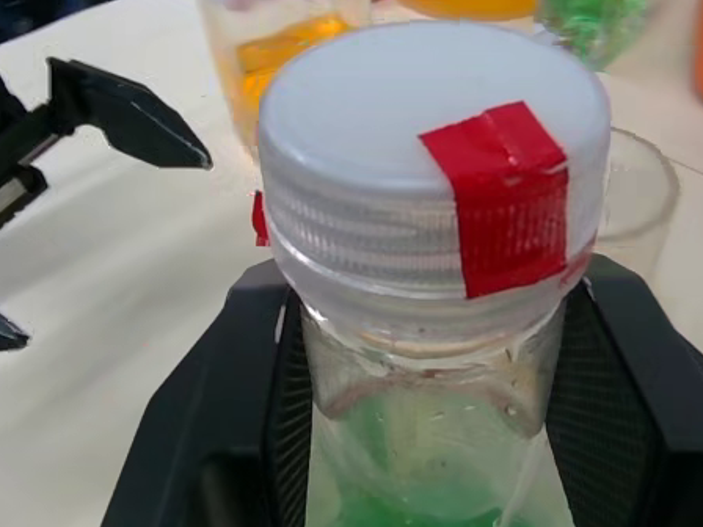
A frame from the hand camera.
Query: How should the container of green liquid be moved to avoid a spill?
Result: Keep it upright and grip it firmly without squeezing too hard.
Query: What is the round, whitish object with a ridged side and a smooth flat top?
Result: A screw-on lid.
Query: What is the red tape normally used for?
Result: It is normally used for sticking, sealing or marking things.
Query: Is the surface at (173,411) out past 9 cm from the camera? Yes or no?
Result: no
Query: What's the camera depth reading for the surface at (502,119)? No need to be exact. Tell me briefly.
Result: Looks like 6 cm.
